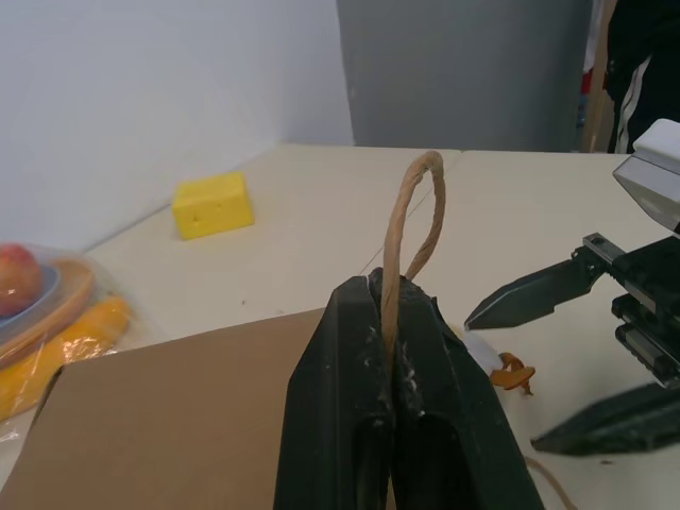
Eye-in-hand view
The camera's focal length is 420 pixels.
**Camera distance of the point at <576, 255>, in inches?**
8.2 inches.

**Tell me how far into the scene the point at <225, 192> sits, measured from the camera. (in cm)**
56.1 centimetres.

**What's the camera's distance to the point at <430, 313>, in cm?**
7.2 centimetres.

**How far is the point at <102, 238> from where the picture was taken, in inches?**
23.8 inches.

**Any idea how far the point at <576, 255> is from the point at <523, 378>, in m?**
0.076 metres.

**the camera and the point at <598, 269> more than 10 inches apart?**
No.

